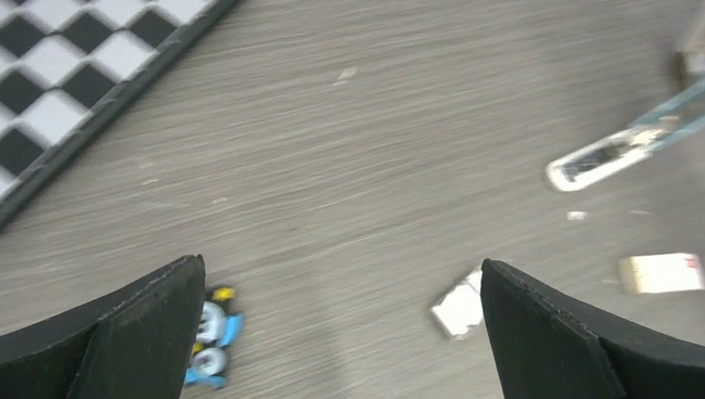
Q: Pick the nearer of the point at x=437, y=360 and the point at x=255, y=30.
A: The point at x=437, y=360.
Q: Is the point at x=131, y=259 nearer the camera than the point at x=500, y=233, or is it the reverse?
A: Going with the point at x=131, y=259.
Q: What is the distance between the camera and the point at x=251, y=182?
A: Close to 38cm.
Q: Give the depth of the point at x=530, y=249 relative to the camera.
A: Around 39cm.
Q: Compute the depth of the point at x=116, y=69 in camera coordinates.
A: 37cm or so.
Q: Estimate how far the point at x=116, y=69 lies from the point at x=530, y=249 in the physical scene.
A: Somewhere around 37cm.
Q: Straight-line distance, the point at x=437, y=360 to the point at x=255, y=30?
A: 32cm or so.
